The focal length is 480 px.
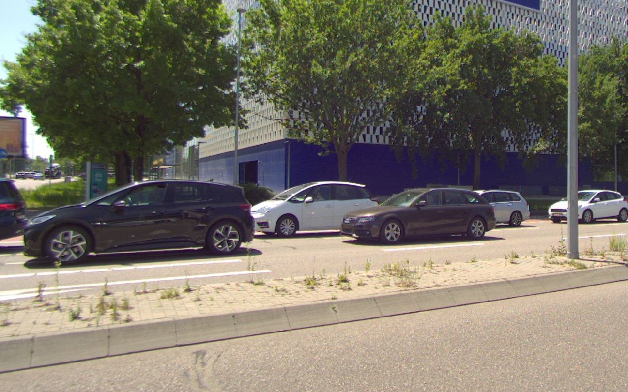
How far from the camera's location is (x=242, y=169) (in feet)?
185

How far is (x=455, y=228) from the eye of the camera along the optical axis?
12.8 meters

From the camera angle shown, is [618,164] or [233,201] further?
[618,164]

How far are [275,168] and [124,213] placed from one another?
33610 mm

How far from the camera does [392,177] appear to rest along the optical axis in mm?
45576

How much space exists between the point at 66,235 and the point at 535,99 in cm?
2667

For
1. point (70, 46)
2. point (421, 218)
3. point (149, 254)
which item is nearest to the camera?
point (149, 254)

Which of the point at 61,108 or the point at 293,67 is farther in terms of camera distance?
the point at 61,108

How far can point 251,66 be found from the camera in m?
26.5

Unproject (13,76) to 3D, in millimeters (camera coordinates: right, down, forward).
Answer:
(-14233, -5538, 24695)

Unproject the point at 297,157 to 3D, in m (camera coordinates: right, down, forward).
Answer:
(-1.37, -3.26, 41.72)

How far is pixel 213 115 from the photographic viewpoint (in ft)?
83.3

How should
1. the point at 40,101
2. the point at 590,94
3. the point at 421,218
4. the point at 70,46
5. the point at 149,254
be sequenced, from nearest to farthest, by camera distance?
1. the point at 149,254
2. the point at 421,218
3. the point at 70,46
4. the point at 40,101
5. the point at 590,94

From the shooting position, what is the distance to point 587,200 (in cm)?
1970

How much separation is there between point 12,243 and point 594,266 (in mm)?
12562

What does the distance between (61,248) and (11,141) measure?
105 feet

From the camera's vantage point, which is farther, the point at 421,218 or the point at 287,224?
the point at 287,224

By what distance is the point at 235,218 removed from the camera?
34.9 feet

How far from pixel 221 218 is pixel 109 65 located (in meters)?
23.2

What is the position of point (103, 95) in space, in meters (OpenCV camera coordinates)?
(-10.71, -5.01, 25.98)

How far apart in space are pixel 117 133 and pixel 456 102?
19008 millimetres

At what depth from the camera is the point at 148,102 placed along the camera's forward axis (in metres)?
26.3

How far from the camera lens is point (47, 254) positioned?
9.03 meters
